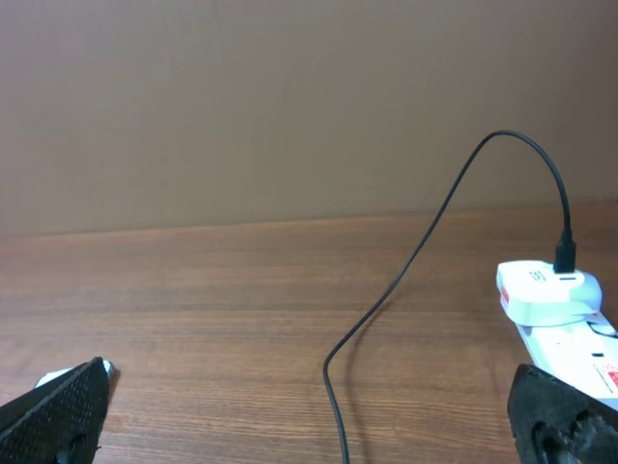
Find the difference in distance from the camera, the spot at x=90, y=165 versus the spot at x=576, y=57. (in cm) Return JSON. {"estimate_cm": 15.9}
What distance is the spot at x=547, y=353 from the camera at in cm? Return JSON. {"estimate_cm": 30.8}
In the actual world, the spot at x=90, y=165 is how far from the spot at x=576, y=57 in cm? Return JSON. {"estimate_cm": 70.2}
Depth of the spot at x=422, y=146 from the viewer in cm? Return JSON. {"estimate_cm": 57.8}
I'd like the distance from the camera to the spot at x=314, y=101. (in cm) Return JSON. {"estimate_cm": 57.2}
Checking: how far is the spot at x=439, y=178 from the spot at x=380, y=146 in cm? Return JSON. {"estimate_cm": 9.7}
Give the depth of the spot at x=380, y=146 relative to the camera. (in cm) Return JSON. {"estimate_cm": 58.6}
Depth to the spot at x=439, y=178, please. (in cm) Return JSON. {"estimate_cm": 59.4}
